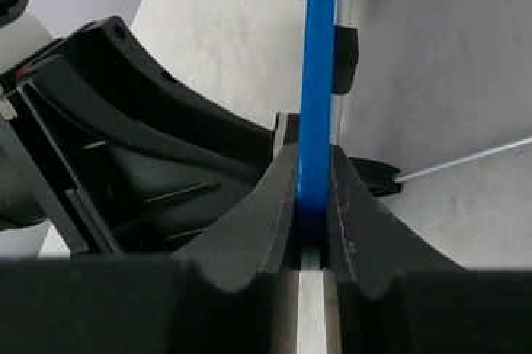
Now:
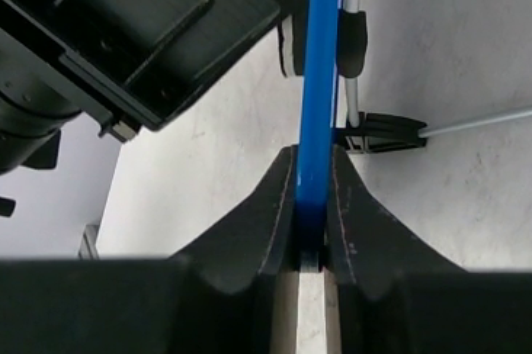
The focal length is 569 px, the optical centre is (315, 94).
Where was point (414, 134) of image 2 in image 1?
[390, 179]
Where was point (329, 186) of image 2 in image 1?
on the gripper
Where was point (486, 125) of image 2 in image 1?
[462, 170]
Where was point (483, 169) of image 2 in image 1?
[458, 212]
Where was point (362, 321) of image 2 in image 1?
on the gripper
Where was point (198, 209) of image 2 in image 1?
hidden
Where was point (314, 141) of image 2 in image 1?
moved
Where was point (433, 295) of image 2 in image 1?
on the gripper
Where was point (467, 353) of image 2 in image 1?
on the gripper
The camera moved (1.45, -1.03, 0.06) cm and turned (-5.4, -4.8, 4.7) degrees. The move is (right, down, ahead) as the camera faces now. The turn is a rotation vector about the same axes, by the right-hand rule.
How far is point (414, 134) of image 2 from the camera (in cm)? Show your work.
Same point in image 1: (390, 179)
Lens distortion: small
With the camera's turn undone = (390, 179) rotated by (5.4, 4.8, -4.7) degrees = (443, 117)
Shift in x = 443 - 414 = 29 px
Pixels from centre = 443 - 315 = 128 px
Depth = (focal length · move right - pixels from centre · move ahead) / shift = (569 · 1.45 - 128 · 0.06) / 29 = (825.05 - 7.68) / 29 = 817.37 / 29 = 28.2 cm
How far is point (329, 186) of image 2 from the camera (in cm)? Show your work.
Same point in image 1: it moves with the camera, so can't triangulate
Depth by eye ≈ 11.1 cm
